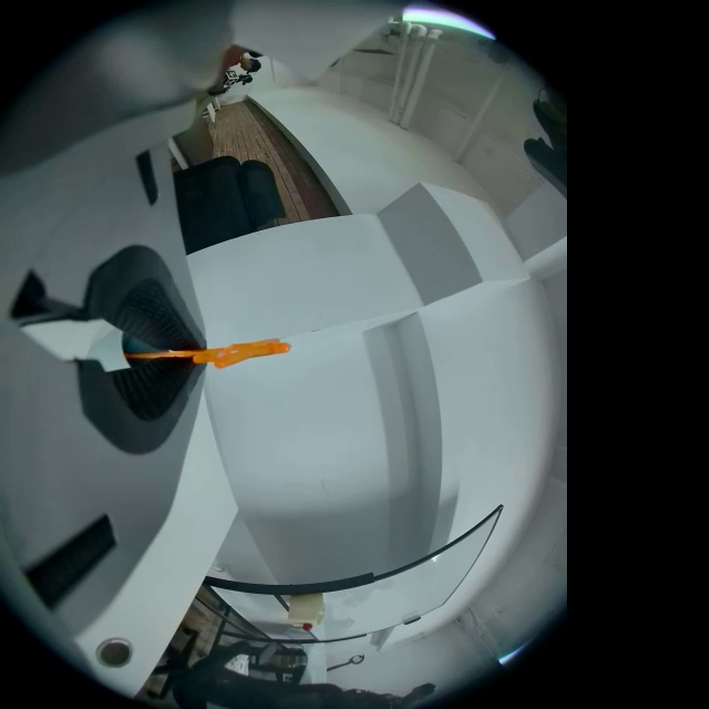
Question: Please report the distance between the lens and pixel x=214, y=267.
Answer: 0.505 metres.

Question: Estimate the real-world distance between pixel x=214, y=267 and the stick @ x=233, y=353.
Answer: 0.542 metres.

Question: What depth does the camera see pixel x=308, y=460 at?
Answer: 0.589 metres.

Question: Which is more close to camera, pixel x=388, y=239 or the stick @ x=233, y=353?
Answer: The stick @ x=233, y=353.

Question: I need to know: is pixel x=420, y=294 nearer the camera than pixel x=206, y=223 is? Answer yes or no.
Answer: Yes.

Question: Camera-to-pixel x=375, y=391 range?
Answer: 0.593 metres.

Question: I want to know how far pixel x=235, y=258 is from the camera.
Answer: 0.502 metres.

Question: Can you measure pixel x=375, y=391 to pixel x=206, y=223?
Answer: 0.954 metres.

